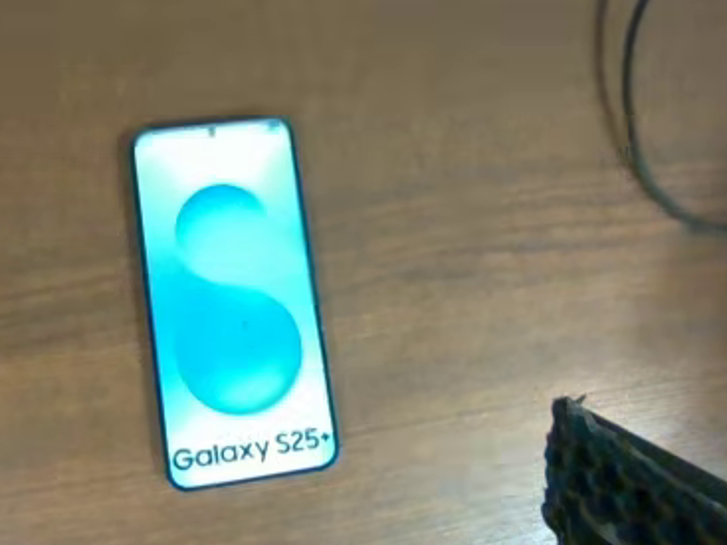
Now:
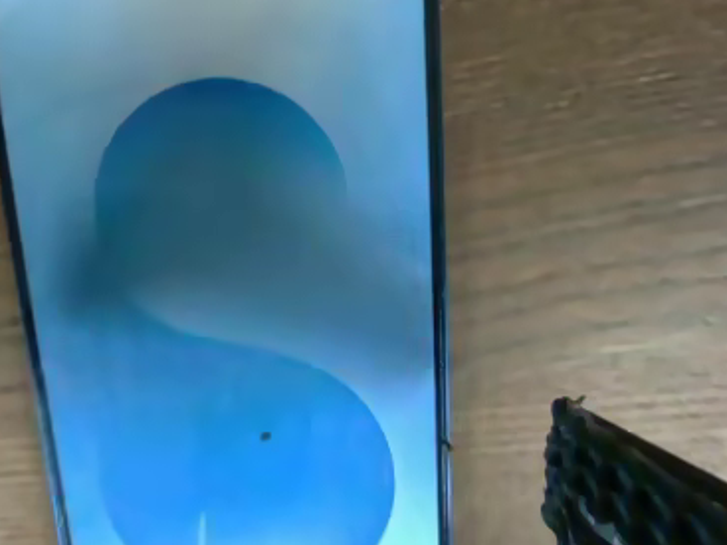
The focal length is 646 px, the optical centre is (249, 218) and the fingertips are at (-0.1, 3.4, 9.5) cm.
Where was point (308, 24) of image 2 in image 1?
[252, 163]
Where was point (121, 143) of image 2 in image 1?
[186, 207]
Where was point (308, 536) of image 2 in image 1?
[265, 372]
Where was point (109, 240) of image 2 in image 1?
[182, 245]
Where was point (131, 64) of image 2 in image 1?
[190, 179]
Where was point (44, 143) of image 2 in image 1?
[157, 209]
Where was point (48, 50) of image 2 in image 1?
[159, 175]
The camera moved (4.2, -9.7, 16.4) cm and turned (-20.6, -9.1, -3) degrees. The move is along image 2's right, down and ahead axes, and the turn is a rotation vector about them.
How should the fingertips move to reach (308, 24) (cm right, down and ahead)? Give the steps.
Match in image 1: (252, 163)
Lens distortion: small
With the camera's turn undone = (252, 163) rotated by (20.6, 9.1, 3) degrees = (372, -90)
Shift in y = -90 - 24 = -114 px
Pixels from centre = -90 - 218 = -308 px
Depth = (focal length · move down - pixels from centre · move ahead) / shift = (646 · (-9.7) - (-308) · 16.4) / (-114) = (-6266.2 - (-5051.2)) / (-114) = -1215 / (-114) = 10.7 cm
Right of the camera = (x - centre x) · depth / focal length = (308 - 249) · 10.7 / 646 = 1.0 cm
Down from the camera = (y - centre y) · depth / focal length = (24 - 218) · 10.7 / 646 = -3.2 cm
From the fingertips = (right, down, depth) - fingertips = (1.0, -3.2, 10.7) - (-0.1, 3.4, 9.5) = (1.1, -6.6, 1.2) cm
Between the fingers? no
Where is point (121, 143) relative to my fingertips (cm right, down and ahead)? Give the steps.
Match in image 1: (186, 207)
Lens distortion: small
With the camera's turn undone = (186, 207) rotated by (20.6, 9.1, 3) degrees = (296, -38)
Shift in y = -38 - 143 = -181 px
Pixels from centre = -38 - 218 = -256 px
Depth = (focal length · move down - pixels from centre · move ahead) / shift = (646 · (-9.7) - (-256) · 16.4) / (-181) = (-6266.2 - (-4198.4)) / (-181) = -2067.8 / (-181) = 11.4 cm
Right of the camera = (x - centre x) · depth / focal length = (121 - 249) · 11.4 / 646 = -2.3 cm
Down from the camera = (y - centre y) · depth / focal length = (143 - 218) · 11.4 / 646 = -1.3 cm
From the fingertips = (right, down, depth) - fingertips = (-2.3, -1.3, 11.4) - (-0.1, 3.4, 9.5) = (-2.2, -4.7, 1.9) cm
Between the fingers? no
